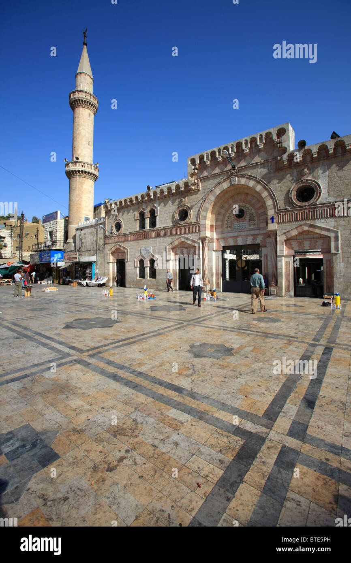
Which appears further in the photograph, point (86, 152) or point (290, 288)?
point (86, 152)

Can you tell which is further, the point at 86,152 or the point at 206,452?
the point at 86,152

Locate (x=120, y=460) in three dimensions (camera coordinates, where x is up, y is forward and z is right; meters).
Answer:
(-1.85, 2.52, -0.57)

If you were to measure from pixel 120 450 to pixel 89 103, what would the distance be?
120 feet

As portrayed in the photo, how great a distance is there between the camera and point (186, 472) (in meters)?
2.36

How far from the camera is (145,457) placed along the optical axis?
254 centimetres

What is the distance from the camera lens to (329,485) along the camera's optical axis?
2225 millimetres

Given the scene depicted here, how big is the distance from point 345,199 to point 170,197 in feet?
41.3

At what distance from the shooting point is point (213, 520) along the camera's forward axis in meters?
1.88

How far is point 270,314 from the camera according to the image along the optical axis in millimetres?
9727

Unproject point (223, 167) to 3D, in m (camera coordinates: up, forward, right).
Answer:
(8.16, 17.38, 3.45)

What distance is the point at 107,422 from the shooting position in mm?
3160

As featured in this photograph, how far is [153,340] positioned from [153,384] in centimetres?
254

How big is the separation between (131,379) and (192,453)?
6.54 ft

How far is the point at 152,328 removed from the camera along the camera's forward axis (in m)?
7.89

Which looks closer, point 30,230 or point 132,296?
point 132,296

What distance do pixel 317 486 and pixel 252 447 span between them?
0.66 meters

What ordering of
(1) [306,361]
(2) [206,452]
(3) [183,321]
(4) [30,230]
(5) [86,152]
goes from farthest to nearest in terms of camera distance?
(4) [30,230], (5) [86,152], (3) [183,321], (1) [306,361], (2) [206,452]

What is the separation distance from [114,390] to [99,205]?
3138 centimetres

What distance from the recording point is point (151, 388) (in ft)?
13.1

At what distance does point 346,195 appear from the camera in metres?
12.9

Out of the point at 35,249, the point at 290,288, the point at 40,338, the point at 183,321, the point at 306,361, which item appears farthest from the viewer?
the point at 35,249

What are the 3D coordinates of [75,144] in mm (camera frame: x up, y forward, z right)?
(16640, 29562, -12118)
